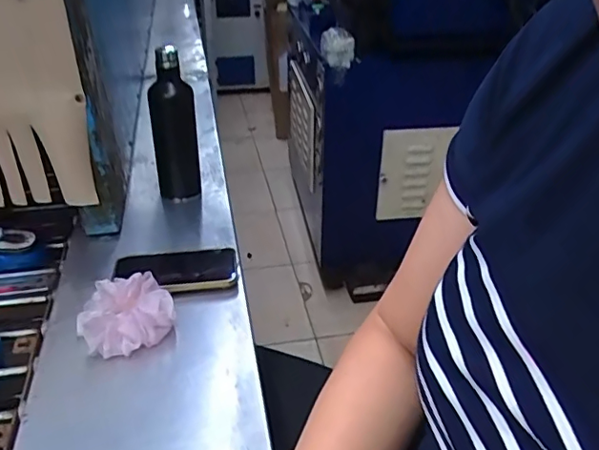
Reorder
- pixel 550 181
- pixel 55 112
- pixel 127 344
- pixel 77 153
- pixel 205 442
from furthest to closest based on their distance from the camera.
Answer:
pixel 77 153 → pixel 55 112 → pixel 127 344 → pixel 205 442 → pixel 550 181

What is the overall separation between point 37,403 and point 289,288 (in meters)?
1.401

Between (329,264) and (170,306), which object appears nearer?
(170,306)

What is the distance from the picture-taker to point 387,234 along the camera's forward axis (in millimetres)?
2002

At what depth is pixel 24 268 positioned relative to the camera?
812mm

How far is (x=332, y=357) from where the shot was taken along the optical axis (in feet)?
5.721

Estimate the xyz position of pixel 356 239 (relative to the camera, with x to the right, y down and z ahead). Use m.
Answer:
(0.204, 0.053, 1.962)

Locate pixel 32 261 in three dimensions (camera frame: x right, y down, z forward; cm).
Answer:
(-39.9, 5.5, 81.5)

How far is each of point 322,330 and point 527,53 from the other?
157.9cm

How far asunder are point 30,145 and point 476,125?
28.06 inches

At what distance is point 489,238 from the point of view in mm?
275

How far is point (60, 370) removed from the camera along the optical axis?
2.008 ft

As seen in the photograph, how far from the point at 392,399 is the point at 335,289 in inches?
62.24

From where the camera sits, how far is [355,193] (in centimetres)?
189.5

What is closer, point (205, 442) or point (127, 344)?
point (205, 442)

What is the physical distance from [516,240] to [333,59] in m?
1.460

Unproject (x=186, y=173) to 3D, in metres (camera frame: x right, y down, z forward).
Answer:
(-0.220, -0.099, 1.060)

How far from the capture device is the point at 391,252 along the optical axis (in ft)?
6.718

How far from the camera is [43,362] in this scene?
2.060 ft

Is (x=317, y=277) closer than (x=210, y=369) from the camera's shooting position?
No

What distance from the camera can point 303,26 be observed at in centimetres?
218.9

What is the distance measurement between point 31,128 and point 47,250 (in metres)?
0.200

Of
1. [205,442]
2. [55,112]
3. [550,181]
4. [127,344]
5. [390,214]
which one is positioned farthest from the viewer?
[390,214]
